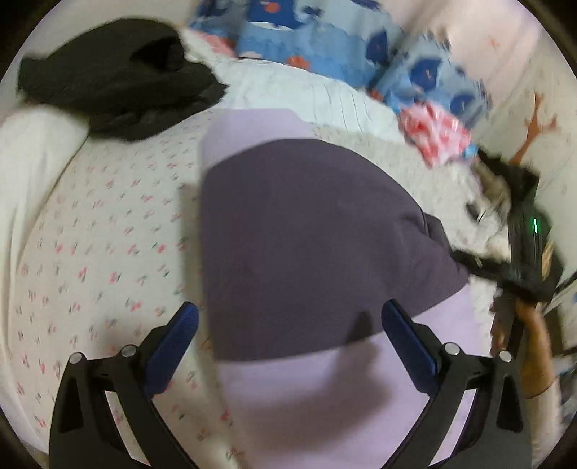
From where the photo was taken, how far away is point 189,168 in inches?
12.88

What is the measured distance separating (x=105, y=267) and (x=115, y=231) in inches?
2.14

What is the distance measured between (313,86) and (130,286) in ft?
2.666

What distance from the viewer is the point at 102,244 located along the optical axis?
20.9cm

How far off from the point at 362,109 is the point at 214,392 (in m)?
0.884

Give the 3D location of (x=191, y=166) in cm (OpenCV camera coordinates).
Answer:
(-16.2, -12.6, 33.1)

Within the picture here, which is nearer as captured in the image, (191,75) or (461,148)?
(191,75)

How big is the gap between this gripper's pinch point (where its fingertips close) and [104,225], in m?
0.270

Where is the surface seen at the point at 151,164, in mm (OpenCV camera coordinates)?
(-234, -132, 310)

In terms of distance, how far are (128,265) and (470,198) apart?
3.437 feet

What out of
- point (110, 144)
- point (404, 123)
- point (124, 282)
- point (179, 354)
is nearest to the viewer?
point (179, 354)

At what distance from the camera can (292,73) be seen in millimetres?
684

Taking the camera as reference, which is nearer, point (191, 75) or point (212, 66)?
point (191, 75)

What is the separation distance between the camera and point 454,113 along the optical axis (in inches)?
35.10

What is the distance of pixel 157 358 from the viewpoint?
0.211 feet

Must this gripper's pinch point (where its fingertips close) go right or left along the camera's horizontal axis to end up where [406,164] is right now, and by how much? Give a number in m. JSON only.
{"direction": "right", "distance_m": 0.361}

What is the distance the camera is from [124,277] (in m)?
0.202

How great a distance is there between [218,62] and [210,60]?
0.033m

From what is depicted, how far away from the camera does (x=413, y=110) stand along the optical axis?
68.0 cm

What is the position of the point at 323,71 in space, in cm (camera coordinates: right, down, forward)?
(15.1, -75.5, 76.4)

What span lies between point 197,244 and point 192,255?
1.6cm

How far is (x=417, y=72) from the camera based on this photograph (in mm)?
645

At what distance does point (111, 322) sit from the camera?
6.55 inches

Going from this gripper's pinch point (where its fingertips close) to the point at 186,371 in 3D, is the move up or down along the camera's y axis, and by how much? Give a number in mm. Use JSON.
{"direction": "down", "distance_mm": 89}

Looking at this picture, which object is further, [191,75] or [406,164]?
[406,164]

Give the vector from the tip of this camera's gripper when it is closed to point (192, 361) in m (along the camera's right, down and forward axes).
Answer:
(-0.092, 0.079, 0.046)

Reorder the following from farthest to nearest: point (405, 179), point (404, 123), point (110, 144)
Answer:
1. point (404, 123)
2. point (405, 179)
3. point (110, 144)
